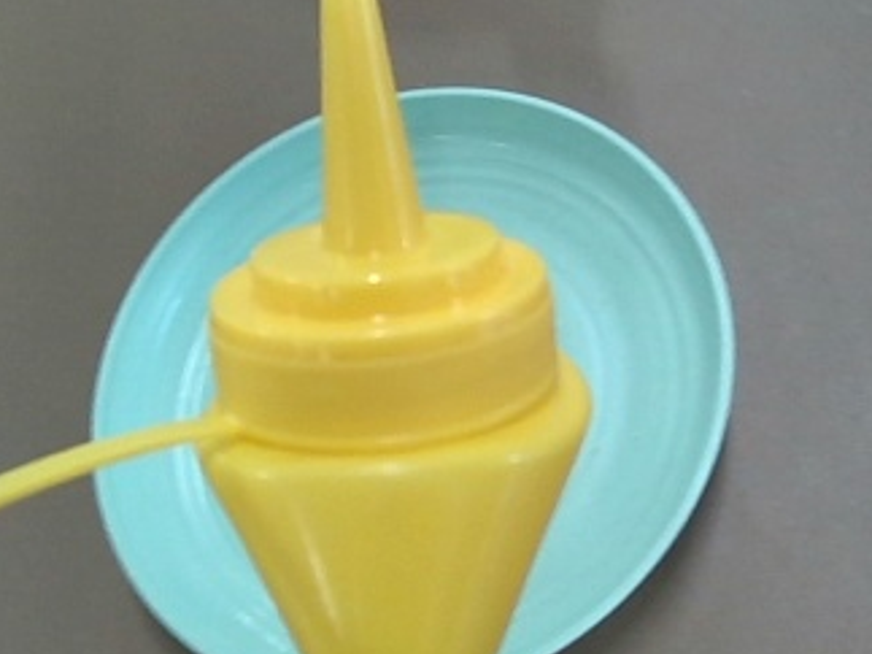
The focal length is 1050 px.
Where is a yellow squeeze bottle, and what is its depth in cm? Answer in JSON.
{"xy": [406, 401], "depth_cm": 10.7}
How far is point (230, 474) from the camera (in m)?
0.113
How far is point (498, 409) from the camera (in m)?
0.109
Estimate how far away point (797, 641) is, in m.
0.283
